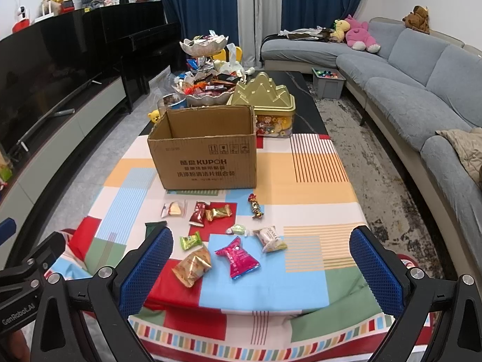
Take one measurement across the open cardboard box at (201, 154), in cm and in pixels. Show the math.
Real size ≈ 21.1 cm
Edge pixels: (200, 106), (203, 190)
Size in pixels = √((203 − 200)² + (190 − 106)²) = 84 px
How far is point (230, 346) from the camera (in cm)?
29.4
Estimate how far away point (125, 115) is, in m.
1.752
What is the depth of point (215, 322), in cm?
33.1
